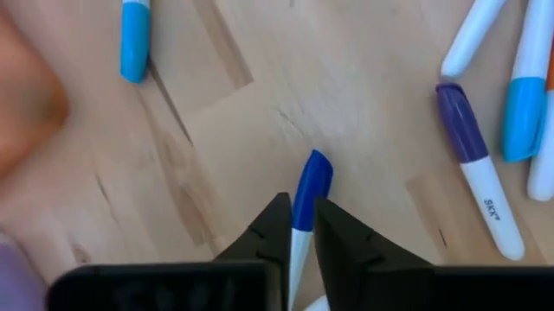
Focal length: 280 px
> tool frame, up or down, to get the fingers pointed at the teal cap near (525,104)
Up.
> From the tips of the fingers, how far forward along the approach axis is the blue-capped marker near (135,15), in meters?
Approx. 0.056 meters.
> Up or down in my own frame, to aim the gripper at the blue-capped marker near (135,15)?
Up.
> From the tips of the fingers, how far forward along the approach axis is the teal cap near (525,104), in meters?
Approx. 0.029 meters.
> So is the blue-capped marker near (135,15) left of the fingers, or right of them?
Left.
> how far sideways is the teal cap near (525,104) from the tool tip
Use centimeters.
Right by 10.0 centimeters.
